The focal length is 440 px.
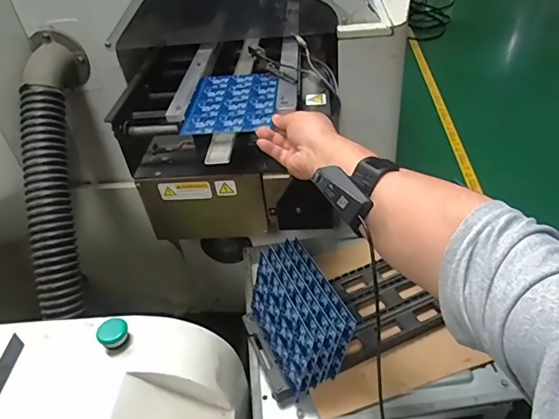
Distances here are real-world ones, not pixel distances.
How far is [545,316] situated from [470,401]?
0.438m

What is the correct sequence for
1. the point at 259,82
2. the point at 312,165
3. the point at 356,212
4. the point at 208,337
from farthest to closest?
the point at 259,82 > the point at 208,337 > the point at 312,165 > the point at 356,212

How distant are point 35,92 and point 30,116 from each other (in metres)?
0.048

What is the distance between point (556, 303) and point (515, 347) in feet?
0.138

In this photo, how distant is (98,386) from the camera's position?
523 mm

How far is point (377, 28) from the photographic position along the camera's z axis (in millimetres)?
799

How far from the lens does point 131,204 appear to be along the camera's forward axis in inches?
43.26

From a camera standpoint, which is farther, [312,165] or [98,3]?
[98,3]

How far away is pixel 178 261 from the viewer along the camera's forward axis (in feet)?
4.056

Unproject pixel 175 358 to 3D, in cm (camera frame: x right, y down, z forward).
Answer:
(-13.4, 19.2, 56.2)

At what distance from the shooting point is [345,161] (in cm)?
51.0

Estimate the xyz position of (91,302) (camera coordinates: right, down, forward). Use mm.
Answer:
(-550, 273, 1278)

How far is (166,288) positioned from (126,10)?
77.8 cm

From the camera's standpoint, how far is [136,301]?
132.2cm

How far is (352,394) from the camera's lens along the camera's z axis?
0.671 meters

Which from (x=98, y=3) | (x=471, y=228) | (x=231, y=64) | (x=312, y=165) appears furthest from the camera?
(x=231, y=64)

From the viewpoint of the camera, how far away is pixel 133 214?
112.2 cm

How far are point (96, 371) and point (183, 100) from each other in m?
0.414

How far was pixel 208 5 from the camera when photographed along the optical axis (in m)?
1.144

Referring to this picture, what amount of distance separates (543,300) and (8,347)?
1.312 feet

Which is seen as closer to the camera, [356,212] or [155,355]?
[356,212]

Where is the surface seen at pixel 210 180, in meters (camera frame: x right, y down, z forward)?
(-0.132, -0.055, 0.833)

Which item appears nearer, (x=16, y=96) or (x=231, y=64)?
(x=16, y=96)
